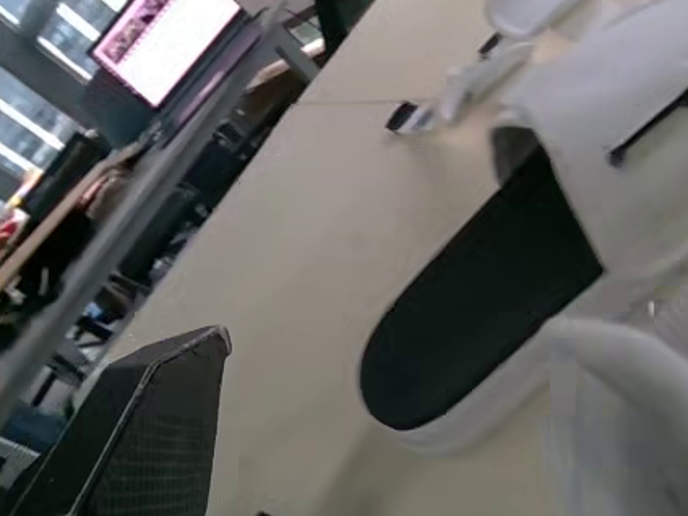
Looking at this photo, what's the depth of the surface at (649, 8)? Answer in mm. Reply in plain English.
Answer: Maybe 243 mm.
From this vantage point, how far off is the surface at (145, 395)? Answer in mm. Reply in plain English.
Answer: The depth is 74 mm.
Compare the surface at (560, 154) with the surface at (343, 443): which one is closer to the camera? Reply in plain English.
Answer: The surface at (560, 154).
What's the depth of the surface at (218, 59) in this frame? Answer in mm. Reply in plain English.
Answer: Its depth is about 1405 mm.
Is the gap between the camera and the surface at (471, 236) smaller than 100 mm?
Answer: no
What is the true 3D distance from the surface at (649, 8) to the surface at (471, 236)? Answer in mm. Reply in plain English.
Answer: I'd say 114 mm.
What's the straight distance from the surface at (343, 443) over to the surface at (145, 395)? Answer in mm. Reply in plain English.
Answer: Roughly 203 mm in a straight line.
